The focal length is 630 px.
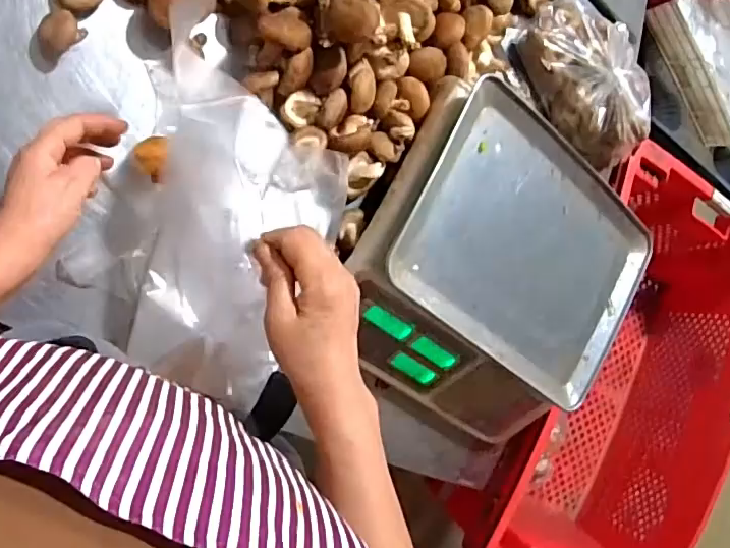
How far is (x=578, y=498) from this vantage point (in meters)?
1.18

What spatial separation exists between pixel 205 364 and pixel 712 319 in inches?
37.02

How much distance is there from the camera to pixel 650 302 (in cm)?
123.5

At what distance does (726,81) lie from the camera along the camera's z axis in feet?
6.14

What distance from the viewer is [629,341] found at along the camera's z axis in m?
1.21

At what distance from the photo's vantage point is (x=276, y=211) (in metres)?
0.62

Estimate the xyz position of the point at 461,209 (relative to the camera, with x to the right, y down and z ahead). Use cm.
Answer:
(9.7, -6.2, 61.6)

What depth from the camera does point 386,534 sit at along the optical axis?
44.2 cm

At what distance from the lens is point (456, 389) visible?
717 millimetres

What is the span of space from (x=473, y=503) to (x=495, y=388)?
22.8 centimetres

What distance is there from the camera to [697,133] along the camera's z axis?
6.420 ft

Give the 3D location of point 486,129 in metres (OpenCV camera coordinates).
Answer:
(0.130, -0.143, 0.622)

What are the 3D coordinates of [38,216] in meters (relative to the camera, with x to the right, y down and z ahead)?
(-0.218, -0.039, 0.379)

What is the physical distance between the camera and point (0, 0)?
49.7 cm
